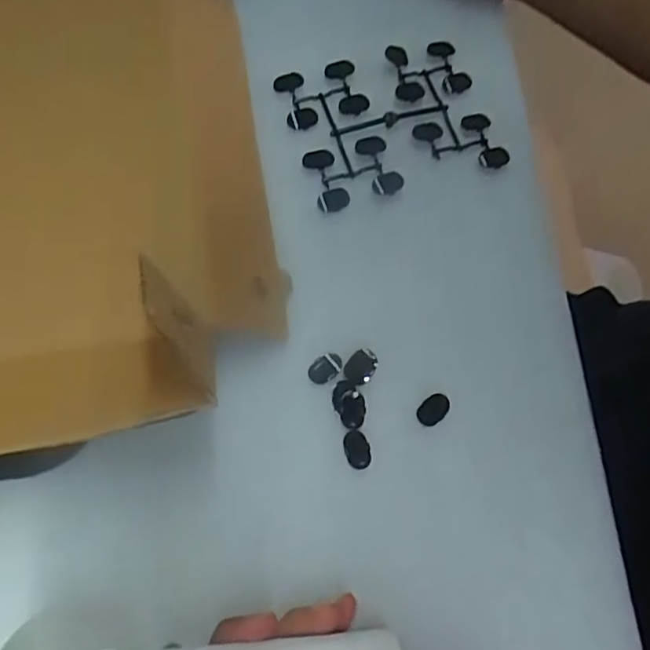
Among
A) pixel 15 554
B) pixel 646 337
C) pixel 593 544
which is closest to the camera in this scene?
pixel 15 554

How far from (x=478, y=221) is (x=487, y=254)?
0.87 inches

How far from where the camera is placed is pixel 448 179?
37.1 centimetres

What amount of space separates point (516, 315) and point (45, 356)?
24.9cm

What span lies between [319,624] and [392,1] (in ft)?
1.37

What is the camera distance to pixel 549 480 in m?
0.32

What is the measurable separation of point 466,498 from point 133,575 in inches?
6.69

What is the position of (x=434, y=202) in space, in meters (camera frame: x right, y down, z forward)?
(0.066, -0.075, 0.369)

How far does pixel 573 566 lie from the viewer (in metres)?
0.31

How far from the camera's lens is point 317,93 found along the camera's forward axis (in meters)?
0.38

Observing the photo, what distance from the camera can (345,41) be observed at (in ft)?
1.50

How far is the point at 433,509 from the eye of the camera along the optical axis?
315 millimetres

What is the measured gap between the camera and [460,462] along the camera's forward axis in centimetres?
32.1

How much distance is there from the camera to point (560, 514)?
31.9 cm

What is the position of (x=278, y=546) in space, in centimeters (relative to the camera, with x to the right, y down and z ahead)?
(-2.3, 11.0, 30.2)

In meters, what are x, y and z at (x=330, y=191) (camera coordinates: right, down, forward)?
(0.003, -0.078, 0.359)

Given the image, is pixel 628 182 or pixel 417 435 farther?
pixel 628 182

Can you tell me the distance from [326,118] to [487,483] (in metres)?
0.24

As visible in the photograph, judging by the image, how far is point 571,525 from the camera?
316mm

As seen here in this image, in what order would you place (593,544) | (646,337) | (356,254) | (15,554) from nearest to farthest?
(15,554)
(593,544)
(356,254)
(646,337)

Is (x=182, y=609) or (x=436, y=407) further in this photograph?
(x=436, y=407)

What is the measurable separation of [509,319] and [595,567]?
0.14m
